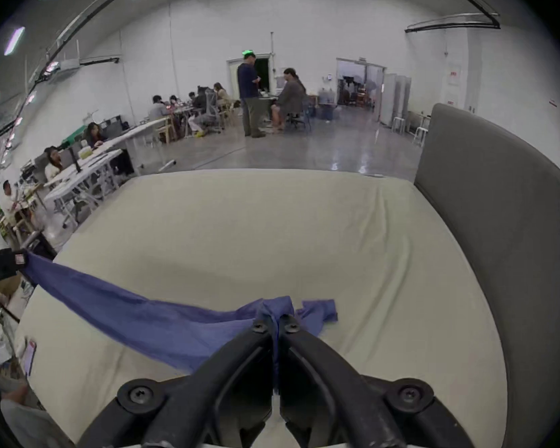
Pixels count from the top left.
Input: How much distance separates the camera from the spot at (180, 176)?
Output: 107 cm
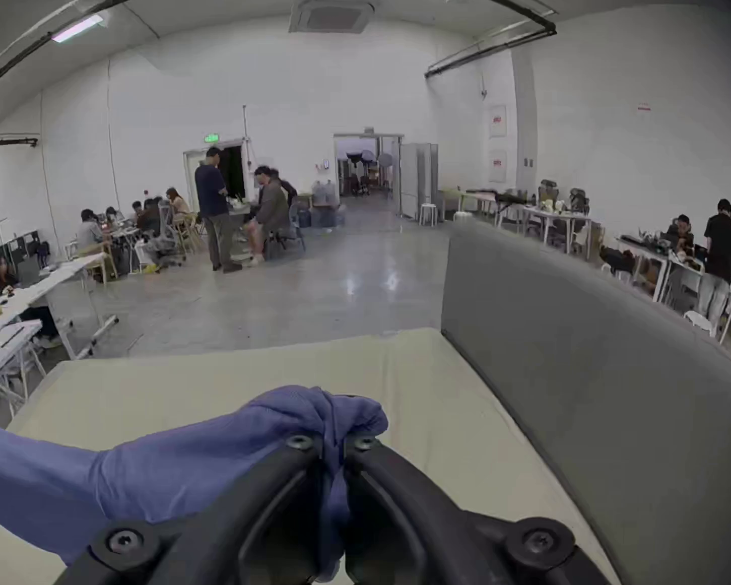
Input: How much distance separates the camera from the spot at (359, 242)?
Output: 481 cm
